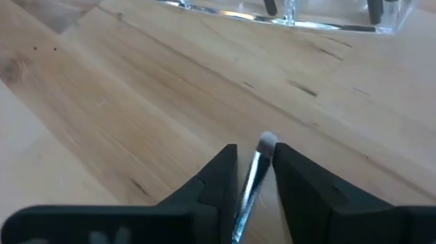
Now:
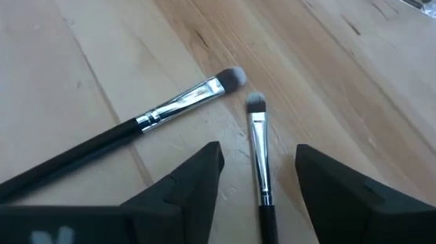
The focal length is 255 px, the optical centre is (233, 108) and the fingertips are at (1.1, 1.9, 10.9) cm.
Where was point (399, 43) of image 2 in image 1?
[366, 85]
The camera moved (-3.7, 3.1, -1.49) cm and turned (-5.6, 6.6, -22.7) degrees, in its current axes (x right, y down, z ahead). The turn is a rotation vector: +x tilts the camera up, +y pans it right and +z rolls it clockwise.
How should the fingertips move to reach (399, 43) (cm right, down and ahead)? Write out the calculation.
Same point in image 1: (366, 85)
Lens distortion: small
Corrected for the turn = (366, 85) rotated by (5.6, -6.6, 22.7) degrees = (335, 107)
Parallax in x = 335 - 399 = -64 px
Pixels from centre = 335 - 233 = 102 px
Depth = (focal length * move right - pixels from centre * move ahead) / parallax = (255 * (-3.7) - 102 * (-1.49)) / (-64) = (-943.5 - (-151.98)) / (-64) = -791.52 / (-64) = 12.4 cm
Right of the camera = (x - centre x) * depth / focal length = (399 - 233) * 12.4 / 255 = 8.1 cm
Down from the camera = (y - centre y) * depth / focal length = (43 - 108) * 12.4 / 255 = -3.2 cm
From the fingertips = (right, down, depth) - fingertips = (8.1, -3.2, 12.4) - (1.1, 1.9, 10.9) = (7.0, -5.1, 1.5) cm
Is that point where the fingertips would close? no
